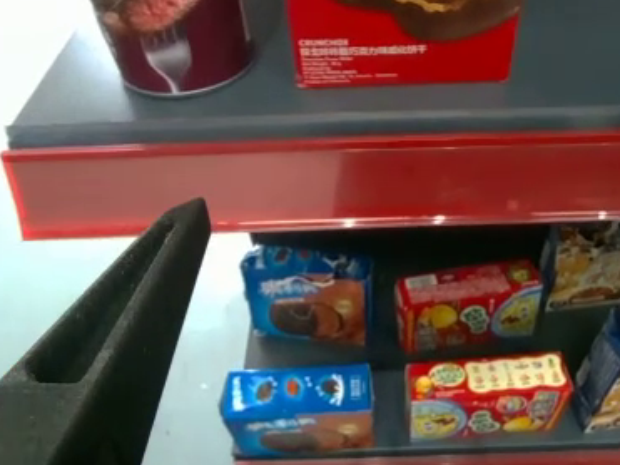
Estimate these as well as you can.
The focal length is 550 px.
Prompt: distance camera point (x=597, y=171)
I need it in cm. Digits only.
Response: 22.4

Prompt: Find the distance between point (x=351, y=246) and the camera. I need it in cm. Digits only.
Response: 62.4

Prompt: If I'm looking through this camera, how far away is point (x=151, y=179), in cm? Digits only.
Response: 24.8

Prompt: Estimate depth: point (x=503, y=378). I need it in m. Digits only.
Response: 0.476

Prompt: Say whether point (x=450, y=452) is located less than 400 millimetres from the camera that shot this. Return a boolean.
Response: False

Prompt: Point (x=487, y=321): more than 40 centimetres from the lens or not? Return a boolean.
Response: True

